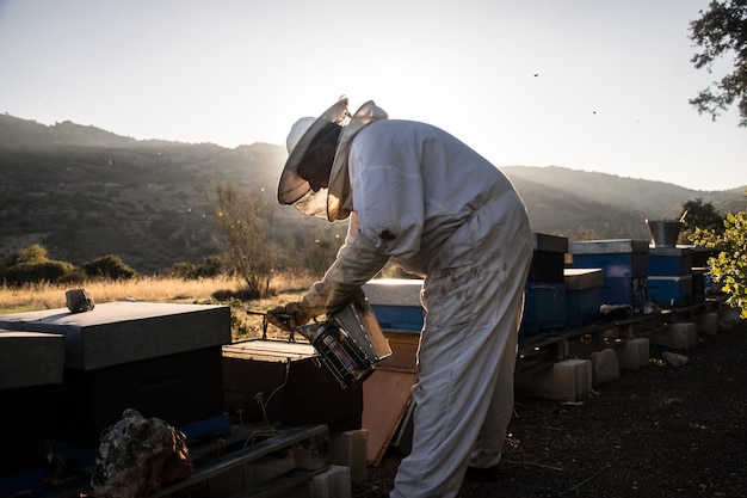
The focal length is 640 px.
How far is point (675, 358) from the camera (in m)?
6.760
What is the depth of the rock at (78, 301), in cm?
252.3
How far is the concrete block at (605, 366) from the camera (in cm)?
591.4
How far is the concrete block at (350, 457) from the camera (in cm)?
315.8
